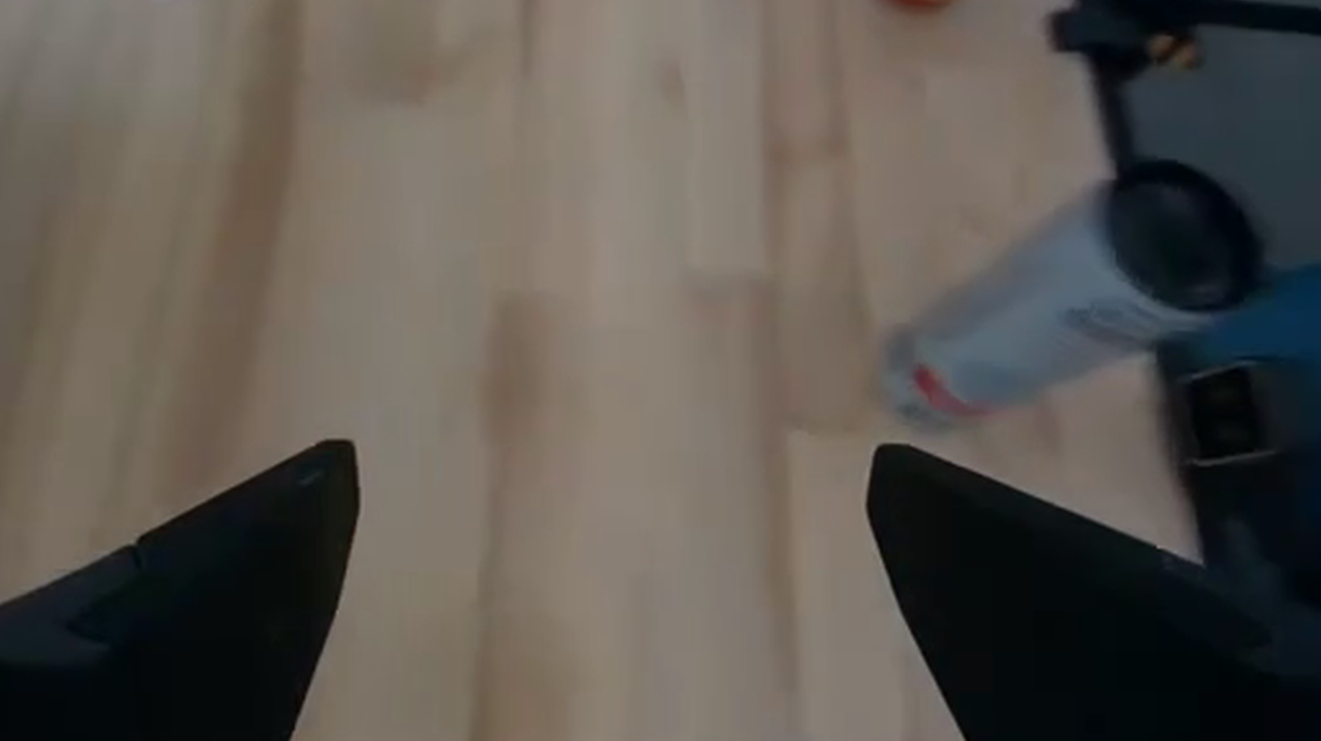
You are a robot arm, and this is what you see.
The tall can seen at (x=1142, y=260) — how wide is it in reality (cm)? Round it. About 5cm.
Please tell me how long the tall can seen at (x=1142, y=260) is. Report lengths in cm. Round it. About 16cm.
